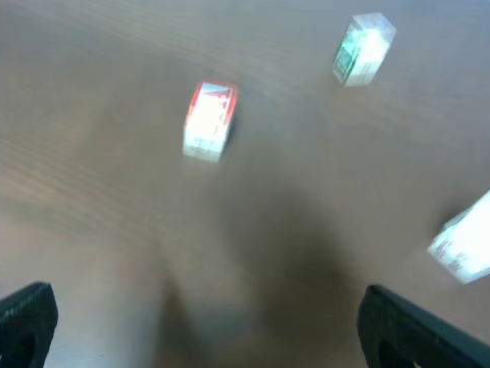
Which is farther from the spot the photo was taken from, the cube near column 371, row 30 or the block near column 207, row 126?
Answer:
The cube
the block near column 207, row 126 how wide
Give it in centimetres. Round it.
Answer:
3 cm
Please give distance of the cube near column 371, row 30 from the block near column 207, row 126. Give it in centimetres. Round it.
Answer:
19 cm
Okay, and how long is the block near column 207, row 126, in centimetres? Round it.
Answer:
6 cm
